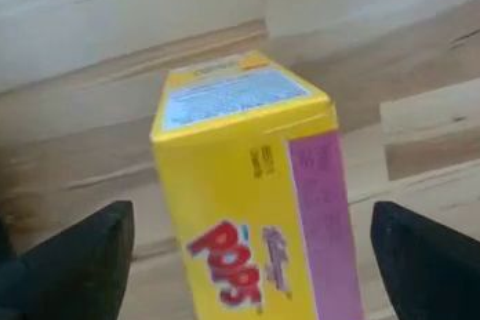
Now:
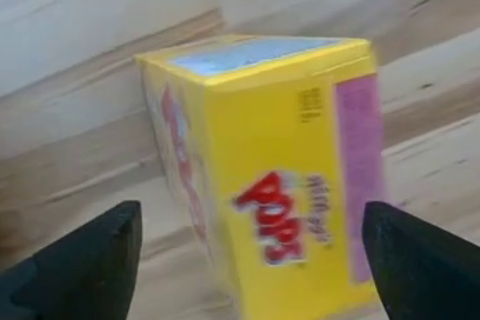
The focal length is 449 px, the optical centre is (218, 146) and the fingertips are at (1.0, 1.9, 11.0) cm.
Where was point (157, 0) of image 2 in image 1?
[204, 4]
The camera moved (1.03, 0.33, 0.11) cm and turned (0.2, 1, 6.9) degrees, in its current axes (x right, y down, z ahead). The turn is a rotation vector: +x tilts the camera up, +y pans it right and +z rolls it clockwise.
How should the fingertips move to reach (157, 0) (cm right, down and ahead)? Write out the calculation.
Match in image 1: (204, 4)
Lens distortion: small
With the camera's turn undone = (204, 4) rotated by (-0.2, -1, -6.9) degrees = (179, 9)
Shift in x = 179 − 157 = 22 px
Pixels from centre = 179 − 218 = -39 px
Depth = (focal length × move right − pixels from centre × move ahead) / shift = (449 × 1.03 − (-39) × 0.11) / 22 = (462.47 − (-4.29)) / 22 = 466.76 / 22 = 21.2 cm
Right of the camera = (x − centre x) × depth / focal length = (157 − 218) × 21.2 / 449 = -2.9 cm
Down from the camera = (y − centre y) × depth / focal length = (0 − 146) × 21.2 / 449 = -6.9 cm
Offset = (right, down, depth) − fingertips = (-2.9, -6.9, 21.2) − (1.0, 1.9, 11.0) = (-3.9, -8.8, 10.2) cm
Between the fingers? no
